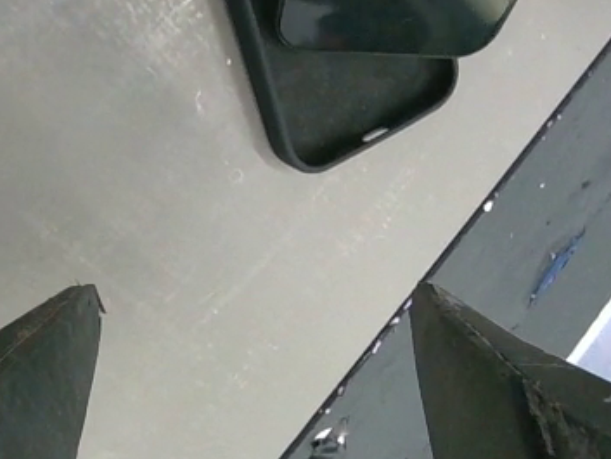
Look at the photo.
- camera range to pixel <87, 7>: 7 inches
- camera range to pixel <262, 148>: 9 inches
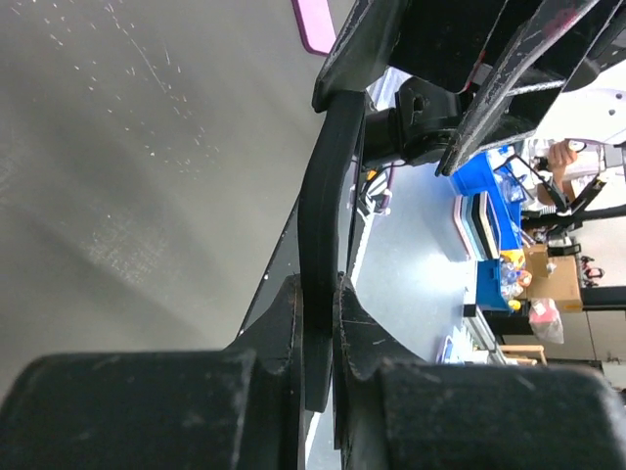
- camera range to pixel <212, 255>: 12 inches
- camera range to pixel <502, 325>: 150 inches
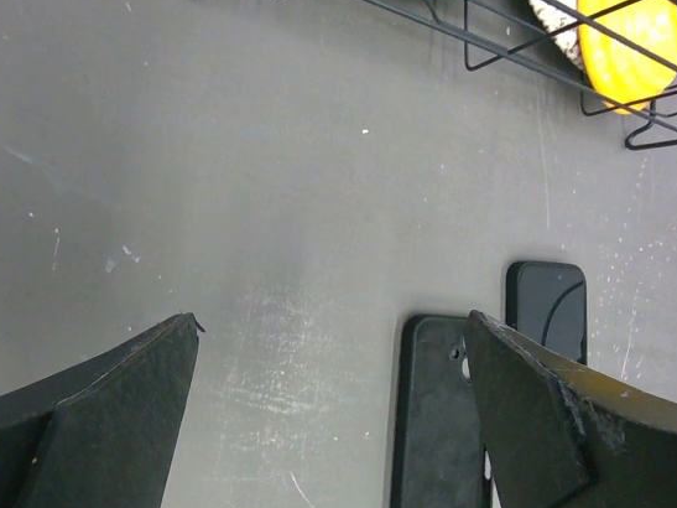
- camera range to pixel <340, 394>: 11 inches
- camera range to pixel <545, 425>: 4 inches
